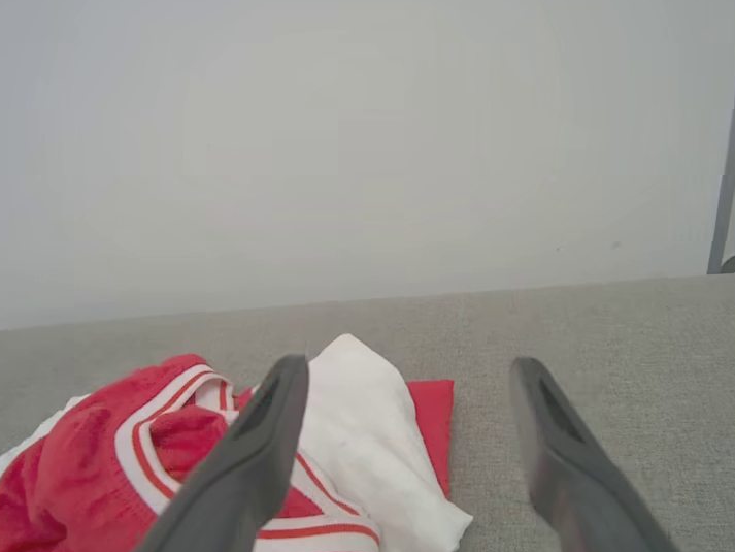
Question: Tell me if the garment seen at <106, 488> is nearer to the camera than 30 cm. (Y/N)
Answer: Y

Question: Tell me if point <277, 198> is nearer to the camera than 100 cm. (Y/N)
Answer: Y

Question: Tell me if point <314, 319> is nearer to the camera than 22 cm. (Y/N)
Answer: N

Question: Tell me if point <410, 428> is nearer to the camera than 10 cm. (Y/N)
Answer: N

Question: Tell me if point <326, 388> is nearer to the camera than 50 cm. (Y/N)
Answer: Y

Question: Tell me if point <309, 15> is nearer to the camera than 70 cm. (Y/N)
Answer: Y

